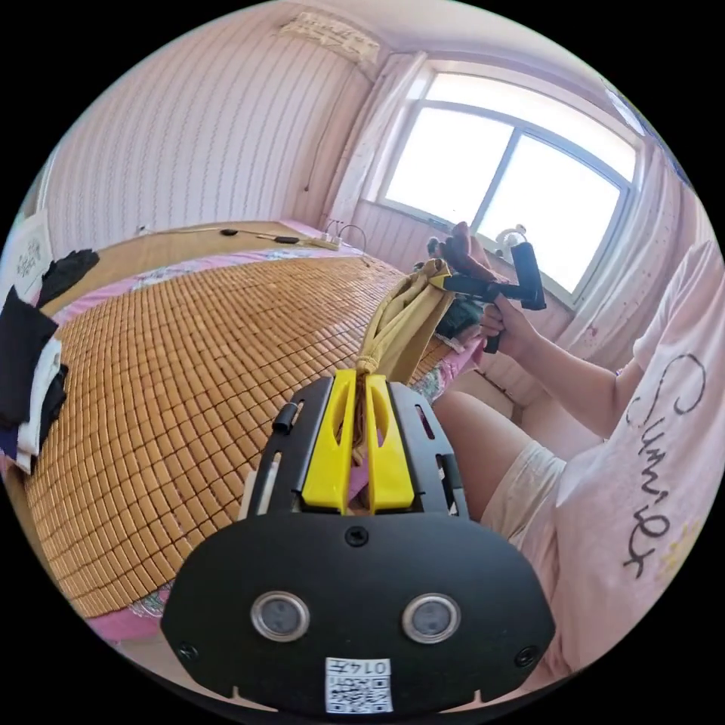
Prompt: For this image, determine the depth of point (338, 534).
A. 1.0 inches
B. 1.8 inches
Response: B

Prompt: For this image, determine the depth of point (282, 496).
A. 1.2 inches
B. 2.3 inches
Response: B

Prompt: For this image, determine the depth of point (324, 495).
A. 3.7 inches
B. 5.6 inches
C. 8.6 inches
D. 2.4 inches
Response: D

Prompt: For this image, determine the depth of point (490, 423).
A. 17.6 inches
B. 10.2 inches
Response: A

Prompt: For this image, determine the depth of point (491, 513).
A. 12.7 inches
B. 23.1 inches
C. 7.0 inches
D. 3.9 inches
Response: A

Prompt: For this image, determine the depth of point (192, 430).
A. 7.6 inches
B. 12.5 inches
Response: B

